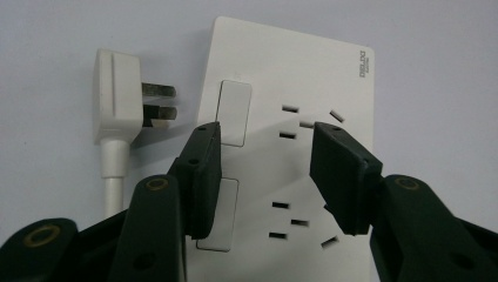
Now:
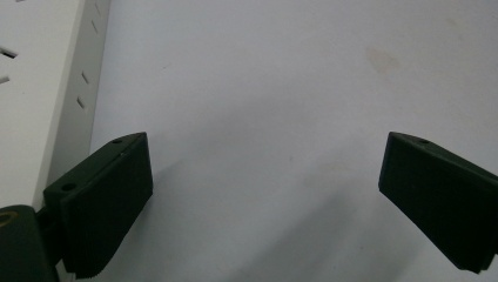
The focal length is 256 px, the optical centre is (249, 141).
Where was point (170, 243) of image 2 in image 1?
out of view
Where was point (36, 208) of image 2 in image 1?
on the gripper
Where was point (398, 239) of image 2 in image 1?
out of view
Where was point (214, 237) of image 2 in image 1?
out of view
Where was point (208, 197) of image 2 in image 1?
out of view
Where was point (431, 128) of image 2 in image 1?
out of view
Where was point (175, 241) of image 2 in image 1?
out of view
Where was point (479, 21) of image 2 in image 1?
out of view
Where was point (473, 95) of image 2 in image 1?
out of view
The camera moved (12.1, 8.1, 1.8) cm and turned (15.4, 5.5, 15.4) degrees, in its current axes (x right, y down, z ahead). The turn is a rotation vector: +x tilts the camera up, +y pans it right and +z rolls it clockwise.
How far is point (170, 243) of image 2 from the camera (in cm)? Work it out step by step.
Match in image 1: out of view, so can't triangulate
Depth ≈ 9.0 cm
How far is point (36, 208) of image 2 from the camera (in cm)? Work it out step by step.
Match in image 1: it moves with the camera, so can't triangulate
Depth ≈ 6.7 cm
